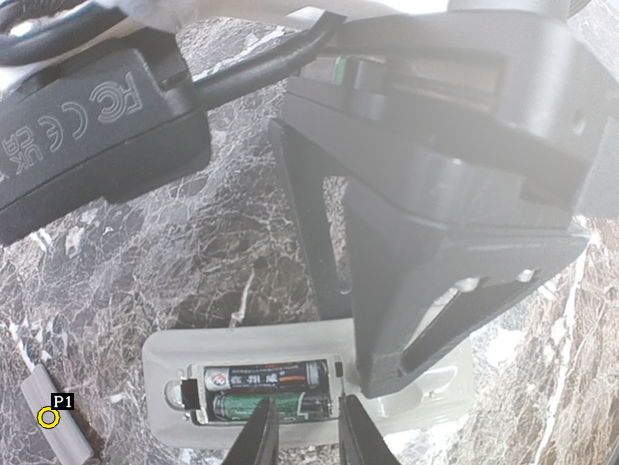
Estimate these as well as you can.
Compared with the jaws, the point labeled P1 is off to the left.
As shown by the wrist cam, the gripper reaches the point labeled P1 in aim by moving down.
